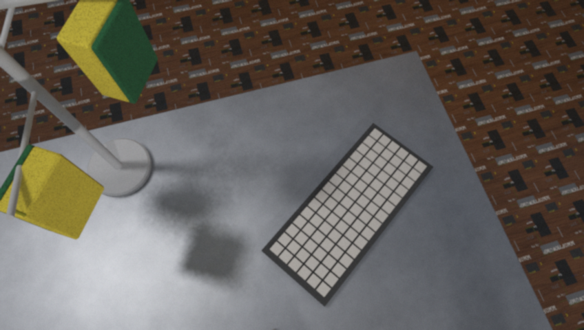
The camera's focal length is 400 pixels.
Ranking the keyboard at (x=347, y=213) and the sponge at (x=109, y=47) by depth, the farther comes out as the keyboard.
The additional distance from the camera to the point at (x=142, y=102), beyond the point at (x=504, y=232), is 108 centimeters.
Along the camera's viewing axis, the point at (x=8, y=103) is 173 centimeters out.
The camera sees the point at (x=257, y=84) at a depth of 179 centimeters.
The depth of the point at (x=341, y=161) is 69 centimeters.
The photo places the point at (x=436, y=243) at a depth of 66 centimeters.
